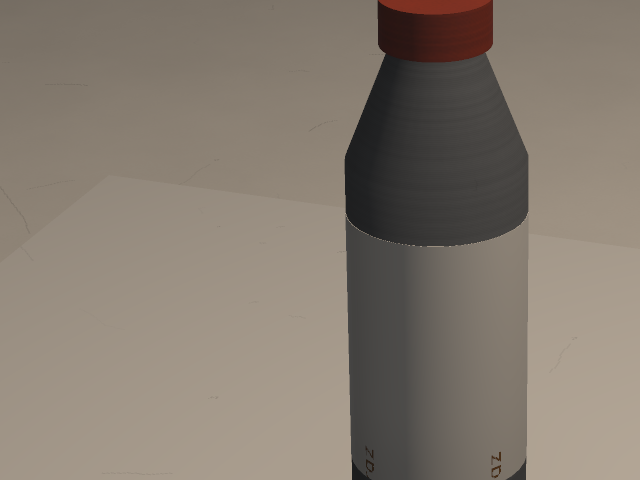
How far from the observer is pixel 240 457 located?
2.423ft

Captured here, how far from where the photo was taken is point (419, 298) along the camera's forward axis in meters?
0.662

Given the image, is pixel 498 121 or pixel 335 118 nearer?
pixel 498 121

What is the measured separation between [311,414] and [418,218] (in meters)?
0.127

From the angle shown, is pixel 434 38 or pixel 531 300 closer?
pixel 434 38

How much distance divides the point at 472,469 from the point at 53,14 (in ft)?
1.603

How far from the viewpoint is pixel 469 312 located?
26.15 inches

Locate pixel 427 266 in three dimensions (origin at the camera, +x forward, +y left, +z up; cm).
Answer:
(65.8, -2.8, -0.7)

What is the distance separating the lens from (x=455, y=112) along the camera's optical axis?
2.128ft

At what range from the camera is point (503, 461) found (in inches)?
27.12

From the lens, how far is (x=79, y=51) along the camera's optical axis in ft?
3.513

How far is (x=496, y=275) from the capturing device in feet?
2.179

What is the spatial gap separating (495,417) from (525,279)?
0.038 m

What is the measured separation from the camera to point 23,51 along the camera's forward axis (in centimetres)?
107.3

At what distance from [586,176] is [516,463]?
10.04 inches

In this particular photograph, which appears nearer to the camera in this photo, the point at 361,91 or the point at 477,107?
the point at 477,107

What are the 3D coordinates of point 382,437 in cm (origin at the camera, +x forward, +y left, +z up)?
(68.5, -1.7, -5.4)
